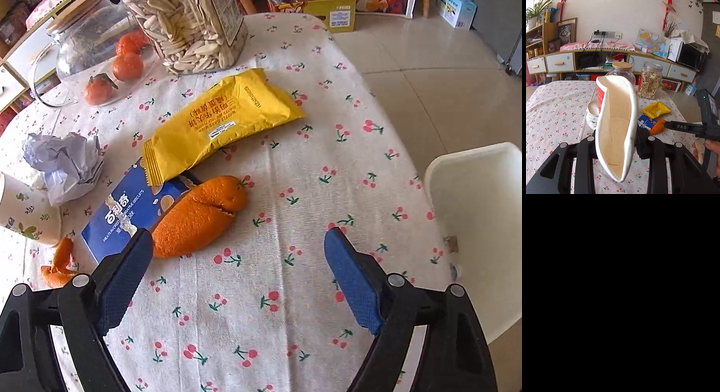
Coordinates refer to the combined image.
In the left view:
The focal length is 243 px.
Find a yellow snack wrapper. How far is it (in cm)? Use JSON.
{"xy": [220, 119], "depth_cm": 19.6}
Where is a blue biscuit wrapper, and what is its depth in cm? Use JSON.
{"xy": [129, 208], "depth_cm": 16.9}
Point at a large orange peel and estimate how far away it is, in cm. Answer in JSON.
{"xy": [200, 218], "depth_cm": 15.1}
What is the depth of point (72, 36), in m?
0.19
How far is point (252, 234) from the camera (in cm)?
15.8
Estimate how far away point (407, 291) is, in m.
0.06
